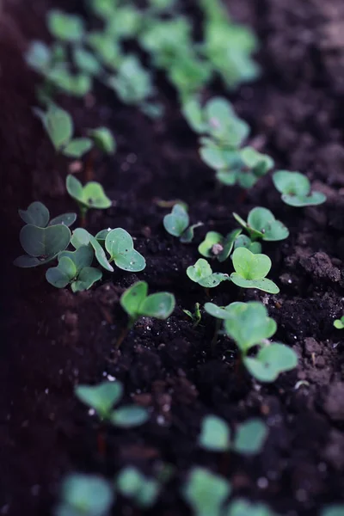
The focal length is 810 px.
Along its longest axis, how long is the green seedling leaf at (271, 362) (mm)?

18 mm.

Can you estimate how long the round green leaf at (45, 240) is (mm)?

20 mm.

Tell me the distance from the viewpoint to the green seedling leaf at (271, 362). (in mm)

289 mm.

